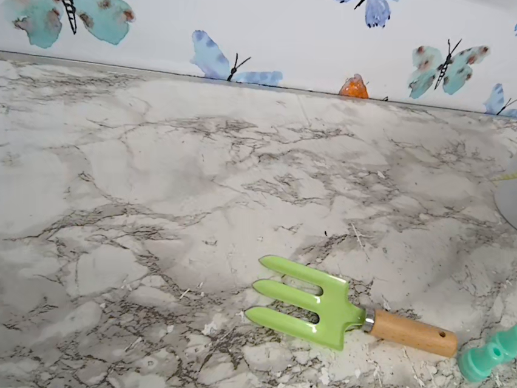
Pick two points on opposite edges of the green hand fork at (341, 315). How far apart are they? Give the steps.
Real size ≈ 19.0 cm
Endpoints: (253, 285), (454, 354)
Size in pixels = sqrt((454 - 253)^2 + (354 - 285)^2) = 213 px
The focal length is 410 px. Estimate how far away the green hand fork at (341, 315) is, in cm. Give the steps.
Depth = focal length * real size / size in pixels = 410 * 19.0 / 213 = 36.6 cm
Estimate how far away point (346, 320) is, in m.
0.367
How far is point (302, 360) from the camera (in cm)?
33.7
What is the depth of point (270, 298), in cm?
36.2
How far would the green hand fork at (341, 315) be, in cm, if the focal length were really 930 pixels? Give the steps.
Depth = focal length * real size / size in pixels = 930 * 19.0 / 213 = 83.0 cm
